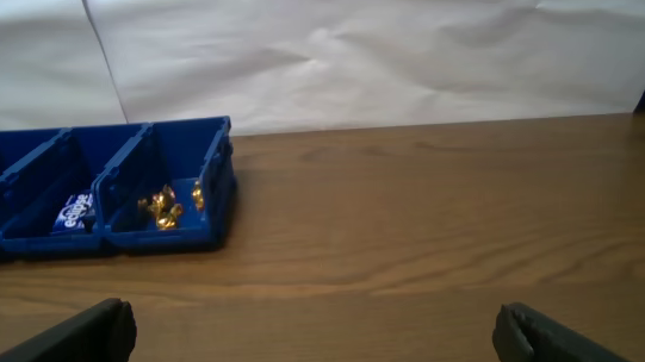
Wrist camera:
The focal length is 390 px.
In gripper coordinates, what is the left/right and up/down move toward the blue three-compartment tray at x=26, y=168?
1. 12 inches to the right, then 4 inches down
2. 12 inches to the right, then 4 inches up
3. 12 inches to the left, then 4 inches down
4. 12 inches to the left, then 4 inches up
3
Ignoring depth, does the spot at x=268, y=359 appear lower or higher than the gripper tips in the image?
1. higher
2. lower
2
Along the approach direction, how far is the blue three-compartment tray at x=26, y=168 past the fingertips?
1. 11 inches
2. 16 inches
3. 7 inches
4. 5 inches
1
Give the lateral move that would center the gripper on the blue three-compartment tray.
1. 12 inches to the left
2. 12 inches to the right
1
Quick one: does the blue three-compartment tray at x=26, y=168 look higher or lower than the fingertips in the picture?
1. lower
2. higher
2
